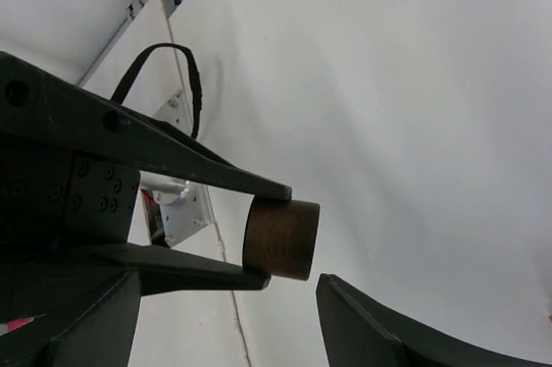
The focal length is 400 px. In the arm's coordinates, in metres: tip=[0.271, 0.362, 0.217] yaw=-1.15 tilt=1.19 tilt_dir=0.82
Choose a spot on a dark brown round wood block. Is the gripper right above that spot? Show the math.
Dark brown round wood block: at (281, 227)
Spot straight below the gripper: (429, 287)
Offset right in the picture: about 0.005 m (as if seen from straight overhead; perspective puts the point's pixel left of the landing spot)
Offset up in the picture: about 0.024 m
Picture right, in the arm's axes = (cos(yaw), sin(yaw)) = (cos(-1.15), sin(-1.15)) = (0.408, -0.913)
Picture up, in the arm's axes = (-sin(yaw), cos(yaw)) = (0.913, 0.408)
Move = offset right * picture right + offset up * picture up = 0.005 * (0.408, -0.913) + 0.024 * (0.913, 0.408) = (0.024, 0.005) m
Target = tip + move = (0.271, 0.362) + (0.024, 0.005) = (0.295, 0.367) m
Length of the move = sqrt(0.024^2 + 0.005^2) = 0.025 m
Lined up (within 0.02 m)? 0.025 >= 0.02, so no
